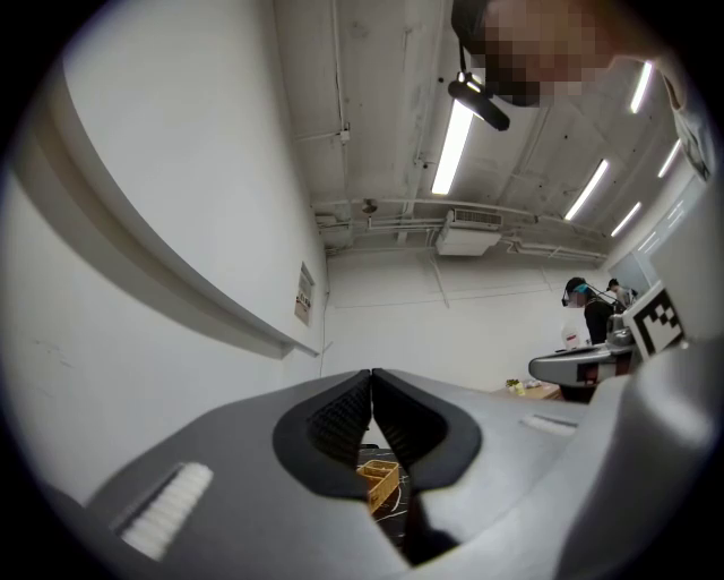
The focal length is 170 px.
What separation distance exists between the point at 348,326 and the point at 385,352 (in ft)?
1.835

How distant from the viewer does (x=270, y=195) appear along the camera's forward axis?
939mm

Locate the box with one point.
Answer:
[378,483]

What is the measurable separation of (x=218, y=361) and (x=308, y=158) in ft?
6.129

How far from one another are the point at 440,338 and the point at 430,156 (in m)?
2.222

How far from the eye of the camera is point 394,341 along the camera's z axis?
2037 millimetres

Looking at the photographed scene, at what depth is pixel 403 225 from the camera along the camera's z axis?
230.6 centimetres

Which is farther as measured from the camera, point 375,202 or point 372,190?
point 372,190

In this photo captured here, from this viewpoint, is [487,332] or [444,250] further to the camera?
[444,250]

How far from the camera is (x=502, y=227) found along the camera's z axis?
2336 millimetres

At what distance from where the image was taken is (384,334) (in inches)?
82.00

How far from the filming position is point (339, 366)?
189.2 centimetres

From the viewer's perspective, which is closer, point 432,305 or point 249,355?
point 249,355

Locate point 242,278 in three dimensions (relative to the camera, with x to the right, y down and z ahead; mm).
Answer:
(-566, -43, 700)

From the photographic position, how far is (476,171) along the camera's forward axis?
5.890 feet

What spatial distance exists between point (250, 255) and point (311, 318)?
3.542 feet

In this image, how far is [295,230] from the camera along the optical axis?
4.539 ft

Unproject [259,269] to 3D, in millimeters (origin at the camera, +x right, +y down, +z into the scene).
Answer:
(-570, -100, 846)
